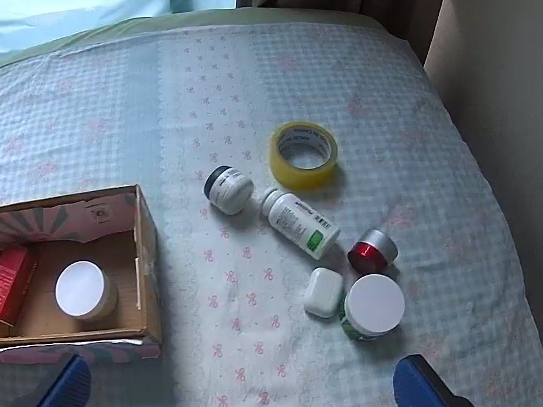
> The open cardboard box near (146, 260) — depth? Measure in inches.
14.7 inches
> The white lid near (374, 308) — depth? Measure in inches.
14.8 inches
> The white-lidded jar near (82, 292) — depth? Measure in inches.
15.6 inches
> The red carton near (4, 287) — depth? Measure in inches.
15.6 inches
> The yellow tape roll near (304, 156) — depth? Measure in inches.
20.1 inches
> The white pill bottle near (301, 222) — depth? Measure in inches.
16.8 inches
